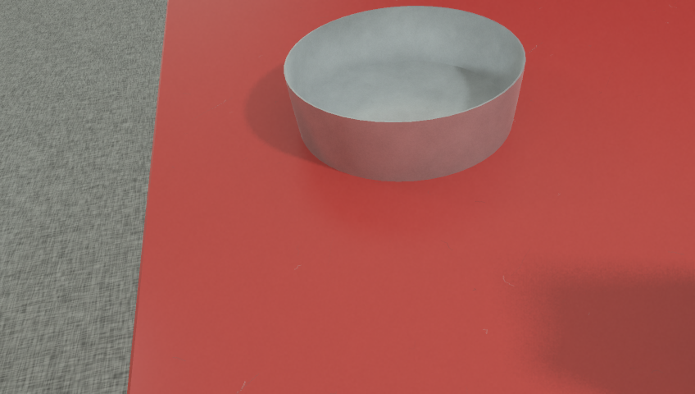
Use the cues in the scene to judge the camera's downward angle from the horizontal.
~40 deg
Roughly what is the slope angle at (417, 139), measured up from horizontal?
~86 deg
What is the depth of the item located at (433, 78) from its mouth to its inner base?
~40 mm
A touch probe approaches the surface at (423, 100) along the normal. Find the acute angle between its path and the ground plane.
~90 deg
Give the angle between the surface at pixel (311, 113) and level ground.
~86 deg
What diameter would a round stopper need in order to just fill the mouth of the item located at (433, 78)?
~141 mm
